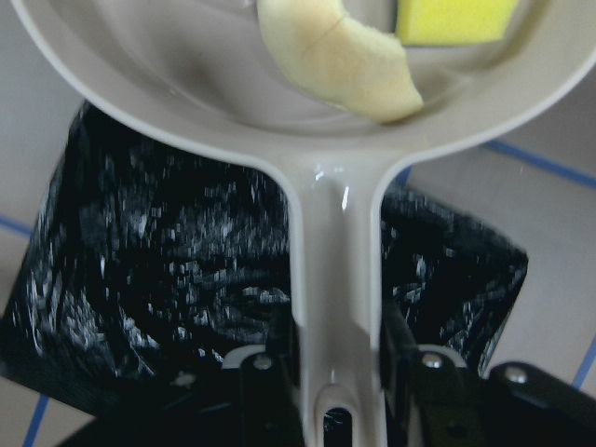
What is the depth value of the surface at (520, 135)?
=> 16 in
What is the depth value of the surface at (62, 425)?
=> 17 in
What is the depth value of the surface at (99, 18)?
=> 7 in
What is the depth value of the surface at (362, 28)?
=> 7 in
